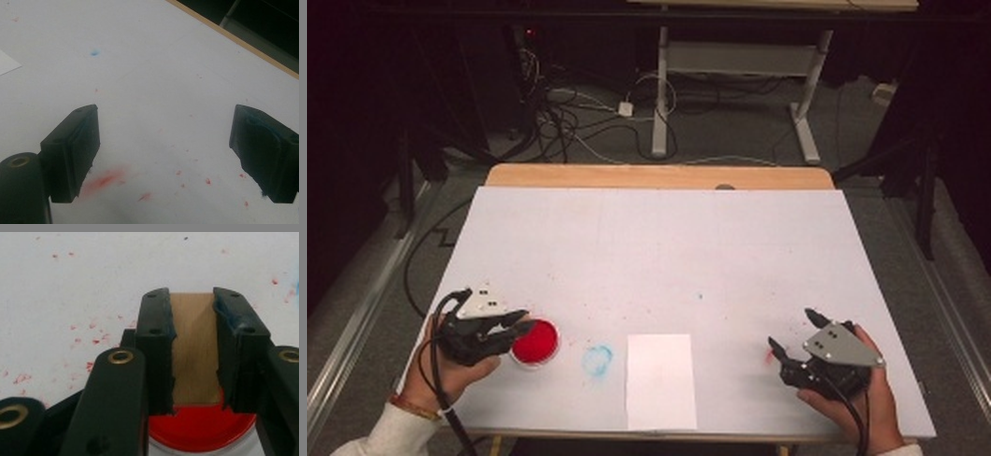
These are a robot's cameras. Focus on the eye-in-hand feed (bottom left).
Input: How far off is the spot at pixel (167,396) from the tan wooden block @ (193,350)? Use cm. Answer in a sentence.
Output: The tan wooden block @ (193,350) and the spot at pixel (167,396) sit about 2.3 cm from each other.
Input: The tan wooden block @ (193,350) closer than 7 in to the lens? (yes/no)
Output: Yes
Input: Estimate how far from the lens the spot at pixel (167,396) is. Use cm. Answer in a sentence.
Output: In this image, the depth of the spot at pixel (167,396) is roughly 8.7 cm.
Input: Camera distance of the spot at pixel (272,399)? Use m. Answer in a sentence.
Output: The camera is separated from the spot at pixel (272,399) by 0.076 m.
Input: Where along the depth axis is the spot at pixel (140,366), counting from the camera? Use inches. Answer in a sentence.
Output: The estimated depth of the spot at pixel (140,366) from the camera is 3.0 in.
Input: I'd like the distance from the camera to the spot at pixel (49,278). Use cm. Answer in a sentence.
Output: The estimated depth of the spot at pixel (49,278) from the camera is 20.8 cm.
